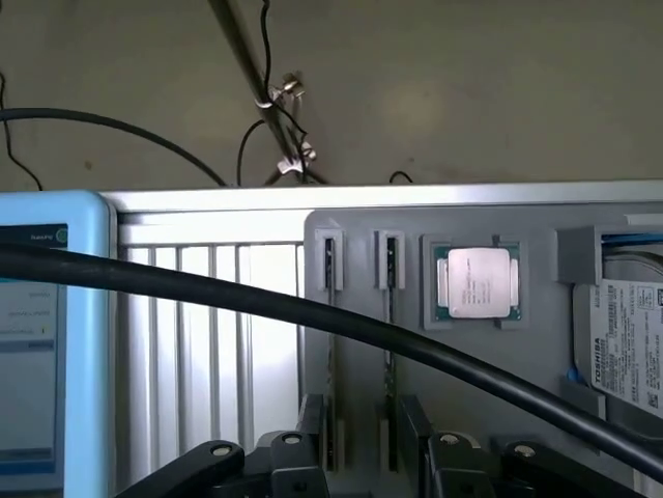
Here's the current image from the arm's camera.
Depth of the hard drive located at <627, 343> from the viewer (centimetres)?
Answer: 20.5
Estimate the distance between the camera and the blue-framed screen located at <46, 343>. Give it in centimetres.
Answer: 23.4
In this picture, how far from the camera is the processor chip located at <477, 283> (centimetres)?
Answer: 24.5
Which is nearer in depth, point <93, 16> or point <277, 418>?
Answer: point <277, 418>
What's the depth to point <428, 390> (centimetres)?
Answer: 25.7
Need the closer of point <191, 196> and point <513, 68> to the camera.
Answer: point <191, 196>
